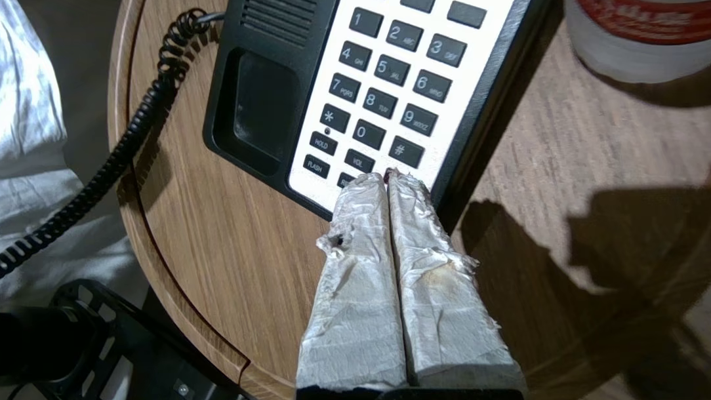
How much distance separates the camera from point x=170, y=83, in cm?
30.6
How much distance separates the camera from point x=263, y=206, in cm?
27.9
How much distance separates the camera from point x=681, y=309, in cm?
17.3
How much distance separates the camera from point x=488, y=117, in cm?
18.1
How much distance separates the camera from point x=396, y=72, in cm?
18.9
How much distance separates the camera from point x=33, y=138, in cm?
46.3
